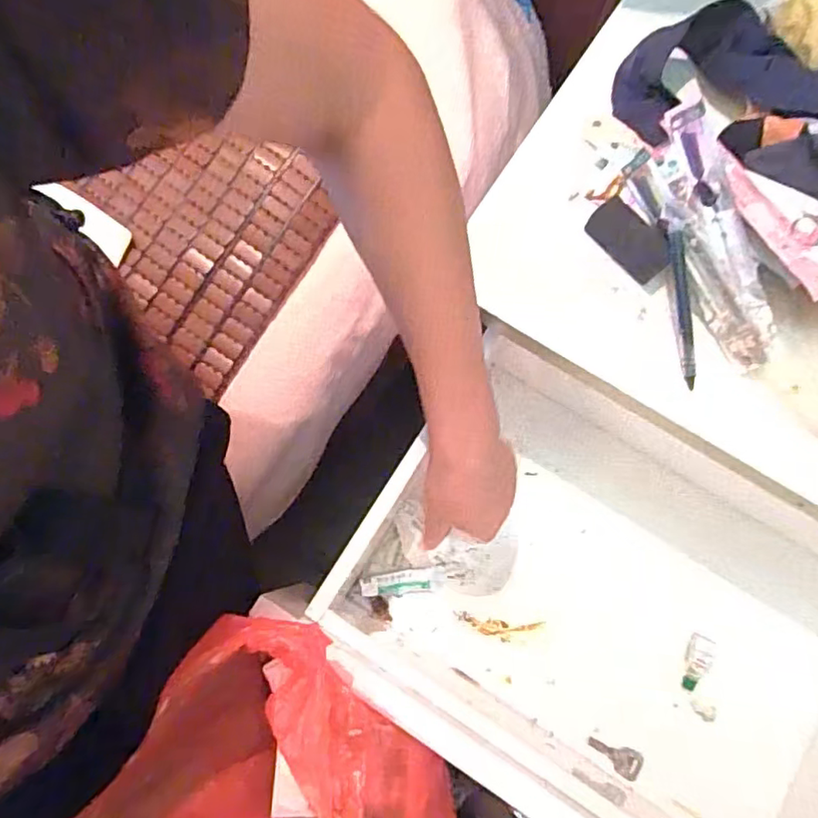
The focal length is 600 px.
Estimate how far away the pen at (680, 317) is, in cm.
43.4
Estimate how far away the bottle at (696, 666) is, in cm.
54.8
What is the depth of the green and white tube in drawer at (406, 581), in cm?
56.9
